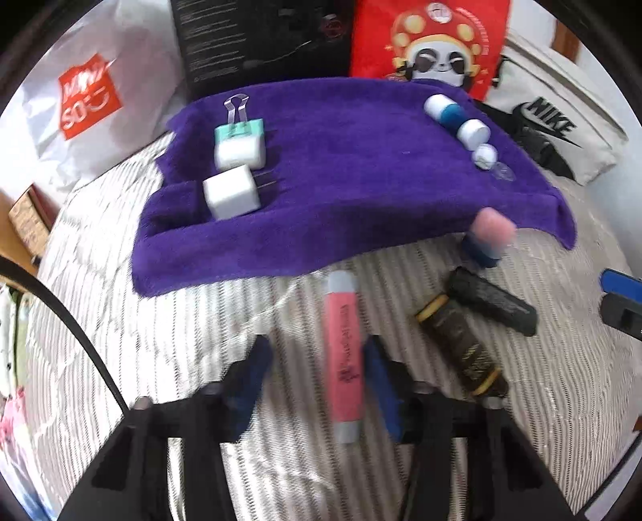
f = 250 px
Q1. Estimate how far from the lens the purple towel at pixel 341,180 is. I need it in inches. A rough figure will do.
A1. 7in.

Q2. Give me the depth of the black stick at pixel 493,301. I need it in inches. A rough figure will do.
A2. 5in.

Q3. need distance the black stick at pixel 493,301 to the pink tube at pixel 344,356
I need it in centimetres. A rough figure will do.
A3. 10cm.

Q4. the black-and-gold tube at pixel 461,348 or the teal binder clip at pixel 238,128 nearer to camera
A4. The black-and-gold tube.

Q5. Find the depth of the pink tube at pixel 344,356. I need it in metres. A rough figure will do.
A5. 0.11m.

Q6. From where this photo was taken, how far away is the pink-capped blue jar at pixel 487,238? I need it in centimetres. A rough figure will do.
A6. 12cm.

